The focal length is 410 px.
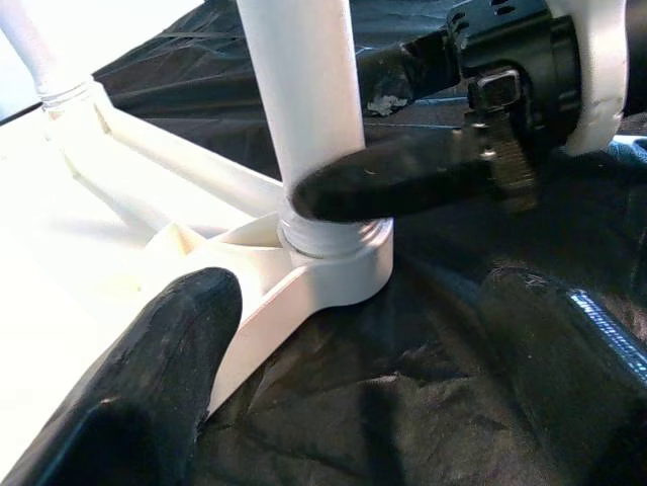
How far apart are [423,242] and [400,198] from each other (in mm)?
70

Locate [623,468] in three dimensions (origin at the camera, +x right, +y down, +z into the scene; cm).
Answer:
(4.4, 3.3, 6.0)

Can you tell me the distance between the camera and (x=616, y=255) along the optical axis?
167 mm

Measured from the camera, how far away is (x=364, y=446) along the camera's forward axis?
0.456 feet

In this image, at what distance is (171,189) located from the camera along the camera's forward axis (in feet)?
0.81

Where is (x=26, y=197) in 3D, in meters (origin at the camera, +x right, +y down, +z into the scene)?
(-0.197, -0.031, 0.270)

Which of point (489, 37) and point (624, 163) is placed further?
point (624, 163)

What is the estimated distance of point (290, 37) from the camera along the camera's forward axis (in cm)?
11.6

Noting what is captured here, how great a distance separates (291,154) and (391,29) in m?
0.29

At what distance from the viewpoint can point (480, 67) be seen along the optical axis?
0.13 metres

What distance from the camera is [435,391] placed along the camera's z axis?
0.480ft

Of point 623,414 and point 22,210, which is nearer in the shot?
point 623,414

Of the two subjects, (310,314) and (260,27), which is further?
(310,314)

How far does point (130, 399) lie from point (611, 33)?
147 millimetres

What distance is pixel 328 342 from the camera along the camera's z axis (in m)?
0.17

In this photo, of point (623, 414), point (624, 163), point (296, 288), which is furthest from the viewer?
point (624, 163)

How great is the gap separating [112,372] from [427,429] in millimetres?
111

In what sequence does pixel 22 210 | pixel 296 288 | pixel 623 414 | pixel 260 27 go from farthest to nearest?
pixel 22 210, pixel 296 288, pixel 260 27, pixel 623 414

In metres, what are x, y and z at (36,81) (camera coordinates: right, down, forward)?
(-0.215, -0.122, 0.306)

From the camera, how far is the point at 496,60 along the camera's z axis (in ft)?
0.42

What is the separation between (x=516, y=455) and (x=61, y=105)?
0.36 metres

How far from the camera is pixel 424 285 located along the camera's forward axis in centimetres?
17.8

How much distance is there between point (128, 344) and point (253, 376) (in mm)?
107
